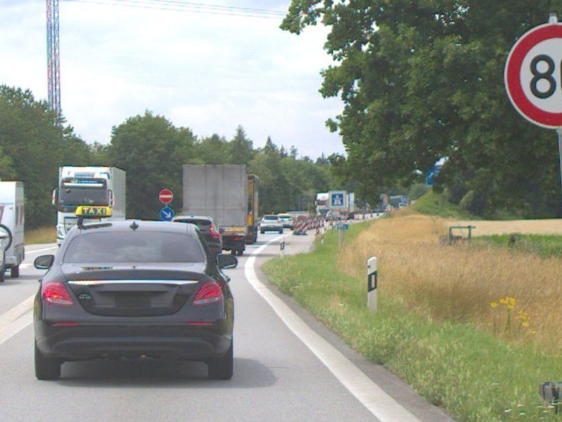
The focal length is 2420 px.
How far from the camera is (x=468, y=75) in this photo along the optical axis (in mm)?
38517

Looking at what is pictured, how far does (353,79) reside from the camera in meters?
44.4

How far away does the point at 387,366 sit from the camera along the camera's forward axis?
24.6 m

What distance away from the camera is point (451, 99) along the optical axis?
38.6 meters

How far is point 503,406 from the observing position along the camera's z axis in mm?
17808

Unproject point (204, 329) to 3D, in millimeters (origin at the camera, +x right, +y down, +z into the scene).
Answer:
(-636, 980, 20226)

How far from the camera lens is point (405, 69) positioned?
40483mm

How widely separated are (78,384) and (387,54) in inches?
798

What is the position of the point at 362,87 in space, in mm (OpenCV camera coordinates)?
(1492, -2279, 44880)

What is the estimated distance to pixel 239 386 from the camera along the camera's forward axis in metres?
21.5

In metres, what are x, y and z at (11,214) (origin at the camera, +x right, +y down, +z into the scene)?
(-6.41, 0.08, 57.33)

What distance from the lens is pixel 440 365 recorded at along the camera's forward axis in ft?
73.4

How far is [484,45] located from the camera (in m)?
38.3
